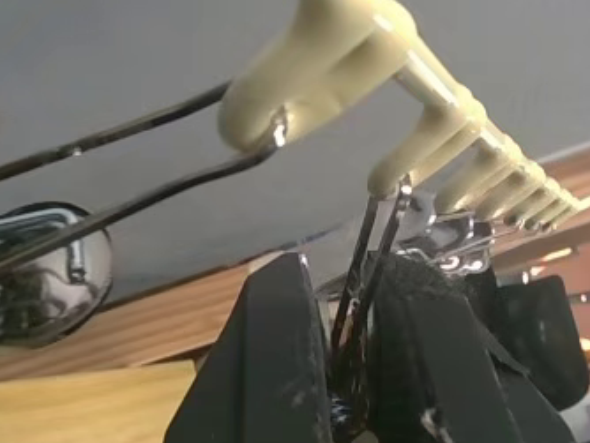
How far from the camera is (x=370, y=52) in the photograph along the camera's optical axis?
3.65 inches

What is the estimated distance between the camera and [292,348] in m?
0.074

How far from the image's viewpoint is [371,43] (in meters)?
0.092

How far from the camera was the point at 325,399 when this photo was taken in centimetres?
6.8

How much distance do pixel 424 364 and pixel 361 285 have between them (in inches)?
0.85

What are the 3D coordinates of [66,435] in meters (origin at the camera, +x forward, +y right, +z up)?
(0.380, -0.127, -0.118)

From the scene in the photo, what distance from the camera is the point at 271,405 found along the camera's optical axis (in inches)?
2.59

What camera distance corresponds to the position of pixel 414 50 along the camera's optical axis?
9.9 cm

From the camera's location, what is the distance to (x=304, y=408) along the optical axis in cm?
6.5

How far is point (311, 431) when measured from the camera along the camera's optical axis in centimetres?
6.3

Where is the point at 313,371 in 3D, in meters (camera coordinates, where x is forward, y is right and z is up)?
(0.071, 0.002, -0.015)

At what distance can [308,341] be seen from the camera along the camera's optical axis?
0.075 m

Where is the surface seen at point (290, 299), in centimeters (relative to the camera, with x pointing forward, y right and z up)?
(8.2, -0.1, -0.9)
